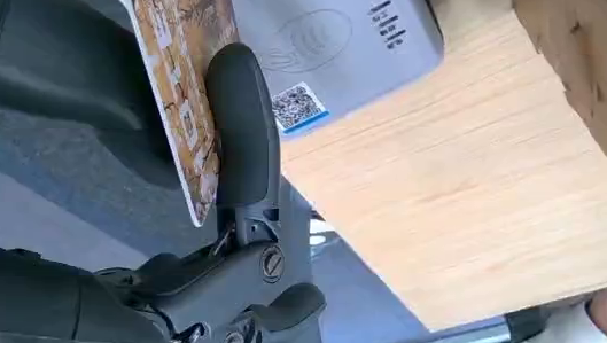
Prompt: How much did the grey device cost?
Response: The photo doesn't show its price, so I can't tell.

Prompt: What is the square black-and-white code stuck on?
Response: It is on the grey device.

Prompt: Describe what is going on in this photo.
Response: A dark gripper is holding a thin card with a brown and yellow brick-like pattern. Near it, a grey device with a wireless-style symbol and a QR code sticker sits on a light wooden surface. The view is tilted, and a dark grey floor area shows on the left.

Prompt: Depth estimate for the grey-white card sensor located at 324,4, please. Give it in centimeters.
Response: approximately 18.1 centimetres

